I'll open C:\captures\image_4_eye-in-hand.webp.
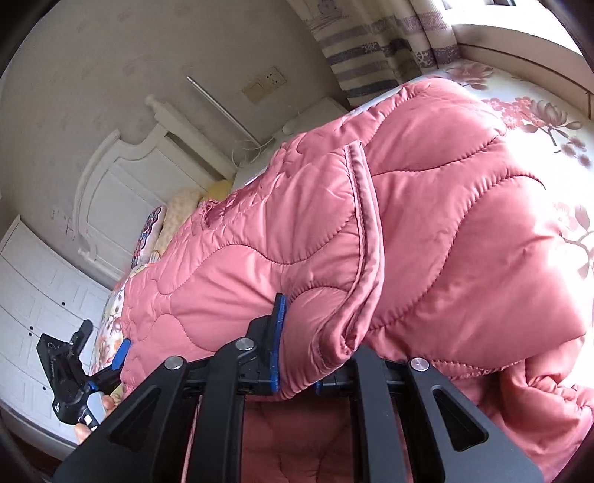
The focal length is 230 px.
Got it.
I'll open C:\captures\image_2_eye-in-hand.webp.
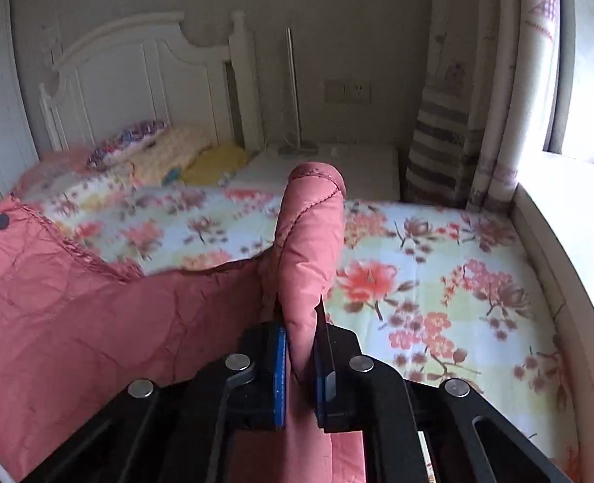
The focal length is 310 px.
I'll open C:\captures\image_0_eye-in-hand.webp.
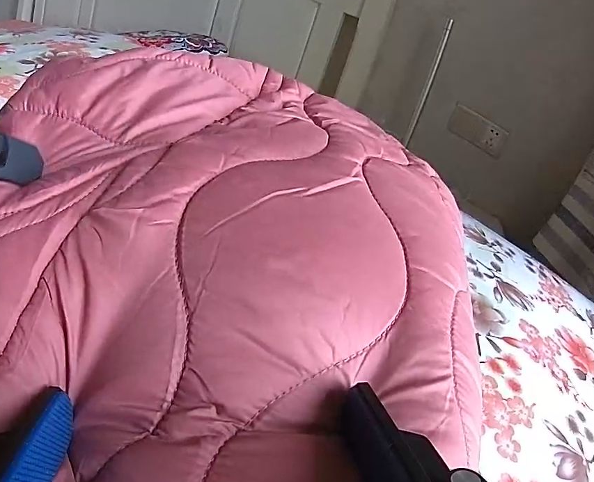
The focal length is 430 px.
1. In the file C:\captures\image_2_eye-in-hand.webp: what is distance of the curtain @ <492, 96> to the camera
It's roughly 37.0 centimeters from the lens.
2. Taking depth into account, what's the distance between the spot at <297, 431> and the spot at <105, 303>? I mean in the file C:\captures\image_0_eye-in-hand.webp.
Estimated: 6.4 centimeters.
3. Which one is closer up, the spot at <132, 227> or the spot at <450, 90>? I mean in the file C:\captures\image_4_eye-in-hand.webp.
That's the spot at <450, 90>.
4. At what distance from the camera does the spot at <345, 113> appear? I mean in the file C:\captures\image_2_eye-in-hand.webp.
Maybe 106.8 centimeters.
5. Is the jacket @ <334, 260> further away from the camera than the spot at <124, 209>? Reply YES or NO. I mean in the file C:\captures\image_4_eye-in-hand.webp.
NO.
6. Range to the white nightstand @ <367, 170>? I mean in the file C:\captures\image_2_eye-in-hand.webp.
Maybe 93.2 centimeters.
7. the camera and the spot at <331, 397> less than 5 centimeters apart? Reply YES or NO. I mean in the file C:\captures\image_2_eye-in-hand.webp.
NO.
